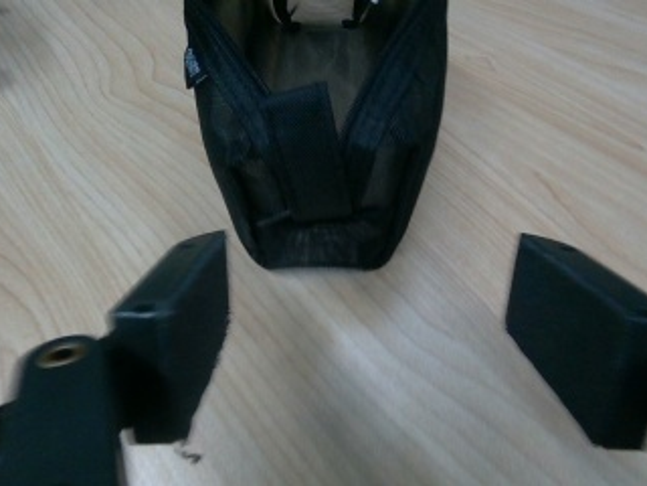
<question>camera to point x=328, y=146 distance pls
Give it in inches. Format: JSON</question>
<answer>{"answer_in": 4.9}</answer>
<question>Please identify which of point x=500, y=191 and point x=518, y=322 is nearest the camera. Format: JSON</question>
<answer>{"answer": "point x=518, y=322"}</answer>
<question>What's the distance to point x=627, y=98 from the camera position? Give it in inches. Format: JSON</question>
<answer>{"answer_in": 9.7}</answer>
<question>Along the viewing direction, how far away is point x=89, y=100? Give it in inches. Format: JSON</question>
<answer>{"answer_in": 9.7}</answer>
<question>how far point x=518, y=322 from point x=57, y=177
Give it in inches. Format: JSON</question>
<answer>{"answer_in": 8.3}</answer>
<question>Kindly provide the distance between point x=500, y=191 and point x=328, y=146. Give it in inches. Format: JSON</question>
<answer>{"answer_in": 4.4}</answer>
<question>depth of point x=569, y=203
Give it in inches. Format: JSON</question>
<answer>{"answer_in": 7.8}</answer>
